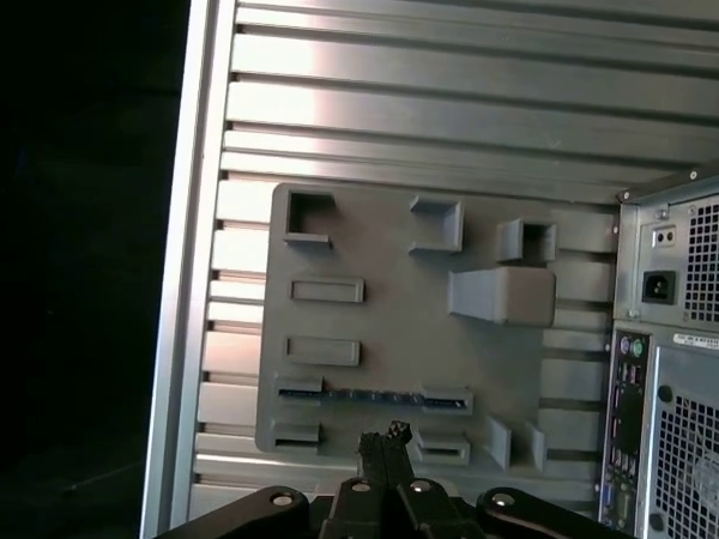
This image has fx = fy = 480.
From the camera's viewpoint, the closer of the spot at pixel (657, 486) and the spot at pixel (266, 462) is the spot at pixel (657, 486).
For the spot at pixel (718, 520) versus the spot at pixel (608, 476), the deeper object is the spot at pixel (608, 476).
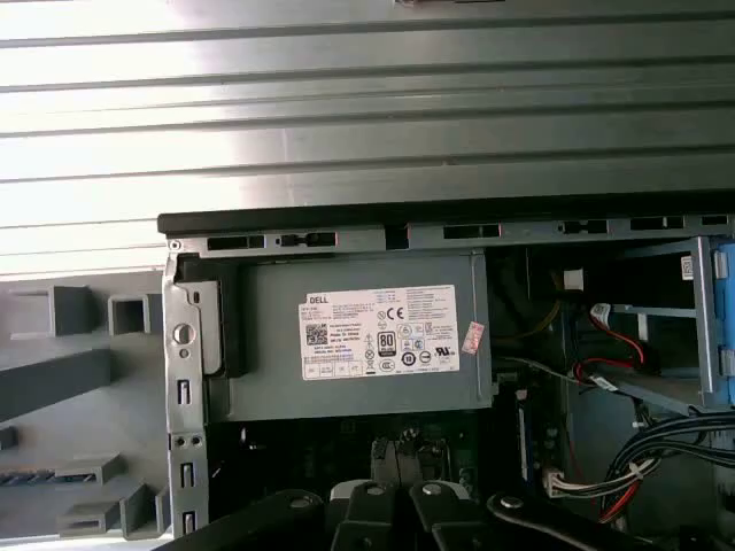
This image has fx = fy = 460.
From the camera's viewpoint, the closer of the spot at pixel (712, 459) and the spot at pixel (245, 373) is the spot at pixel (245, 373).
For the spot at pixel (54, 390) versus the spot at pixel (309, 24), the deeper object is the spot at pixel (309, 24).
